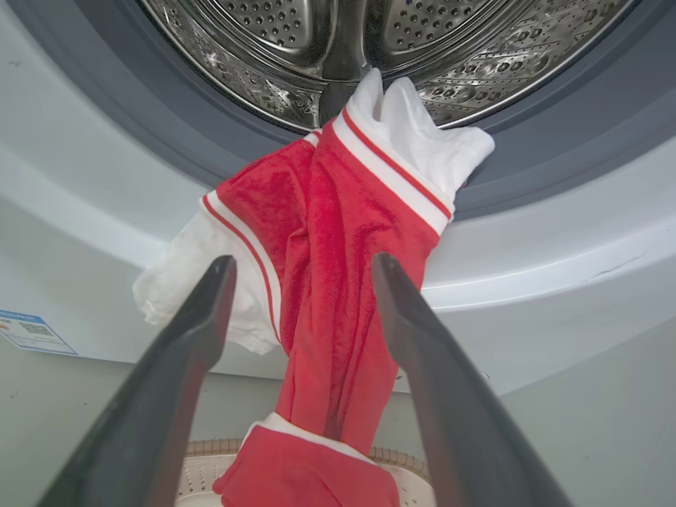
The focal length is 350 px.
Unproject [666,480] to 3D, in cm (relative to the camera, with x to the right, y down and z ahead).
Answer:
(49.4, 34.2, 53.2)

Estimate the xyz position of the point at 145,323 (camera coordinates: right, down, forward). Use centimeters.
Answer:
(-18.4, 6.7, 32.0)

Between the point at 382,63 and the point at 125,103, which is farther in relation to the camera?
the point at 382,63

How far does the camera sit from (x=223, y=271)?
0.098m

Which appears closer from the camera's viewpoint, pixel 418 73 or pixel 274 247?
pixel 274 247

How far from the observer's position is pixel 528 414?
0.540 meters

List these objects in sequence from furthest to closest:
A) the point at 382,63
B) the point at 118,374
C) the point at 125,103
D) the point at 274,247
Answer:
the point at 382,63, the point at 118,374, the point at 274,247, the point at 125,103

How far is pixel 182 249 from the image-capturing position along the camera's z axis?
249 mm

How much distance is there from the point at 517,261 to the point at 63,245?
0.324 metres

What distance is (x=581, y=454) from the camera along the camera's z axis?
0.525m

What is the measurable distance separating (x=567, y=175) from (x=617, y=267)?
0.092 meters

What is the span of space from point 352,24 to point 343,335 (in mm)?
459

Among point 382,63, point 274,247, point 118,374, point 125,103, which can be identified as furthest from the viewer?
point 382,63

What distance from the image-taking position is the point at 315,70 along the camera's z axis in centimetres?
52.5

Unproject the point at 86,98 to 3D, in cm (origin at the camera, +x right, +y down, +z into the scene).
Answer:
(-12.7, -7.8, 16.2)

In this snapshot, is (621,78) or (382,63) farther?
(382,63)

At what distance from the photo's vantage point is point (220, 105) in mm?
235

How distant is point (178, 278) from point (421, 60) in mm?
465

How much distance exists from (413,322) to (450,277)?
0.208m

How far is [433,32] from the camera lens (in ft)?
1.621

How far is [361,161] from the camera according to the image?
189 mm

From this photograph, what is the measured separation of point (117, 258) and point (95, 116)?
10.3cm

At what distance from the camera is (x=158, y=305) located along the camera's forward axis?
0.279m
